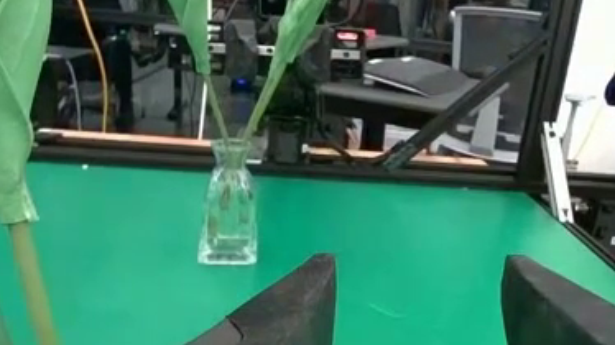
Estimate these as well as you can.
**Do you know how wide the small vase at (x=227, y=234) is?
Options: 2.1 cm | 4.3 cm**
4.3 cm

